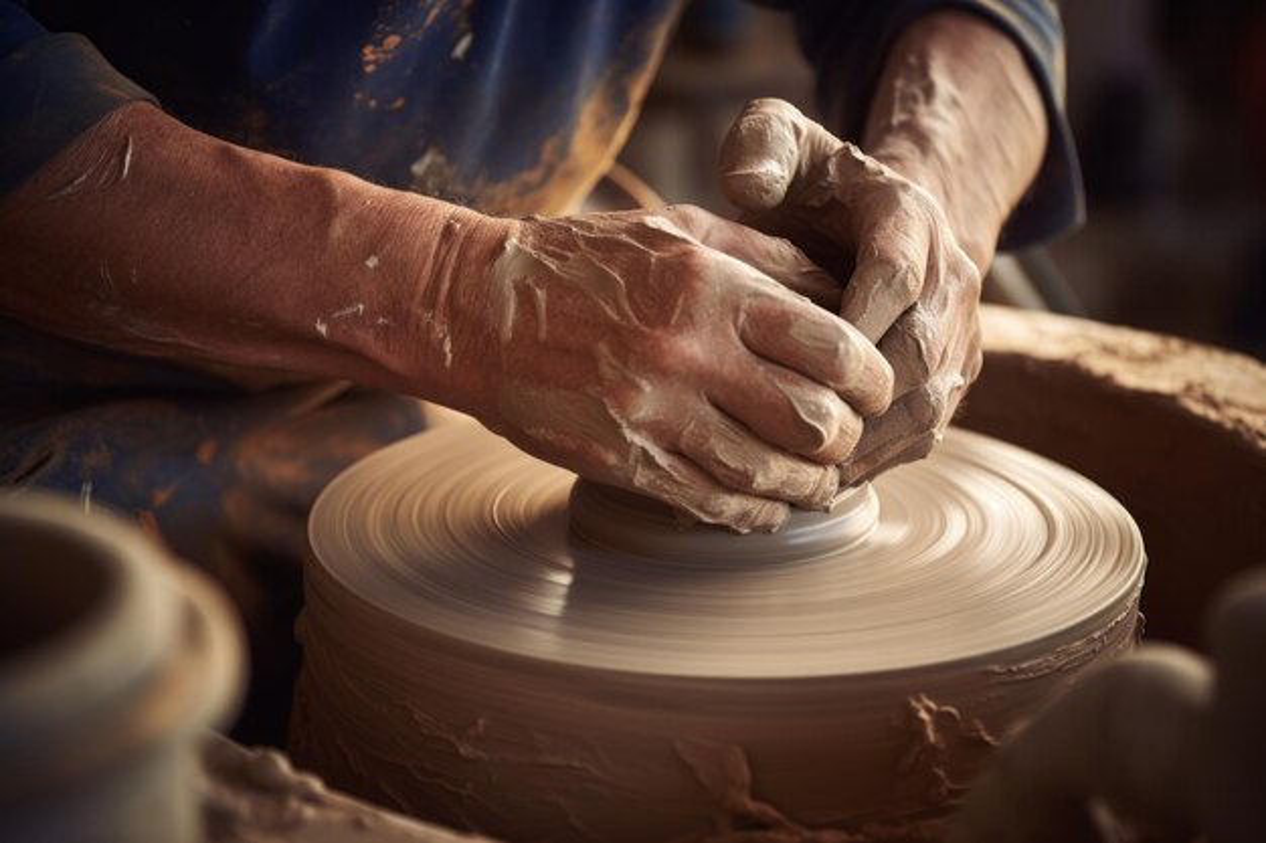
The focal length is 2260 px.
Q1. depth check: the spot at pixel (601, 302) vs the spot at pixel (308, 71), which is farther
A1. The spot at pixel (308, 71)

Q2. The potter's wheel disc at (722, 589) is less than 1.7 m from camera, true?
A2. Yes

Q3. What's the range from the camera to the spot at pixel (672, 294)?
A3. 0.719 m

Q4. I want to know how far the spot at pixel (328, 530) is from the camera.
A4. 0.798 m

Q5. The spot at pixel (328, 530) to the potter's wheel disc at (722, 589), how far?
A5. 0.146 m

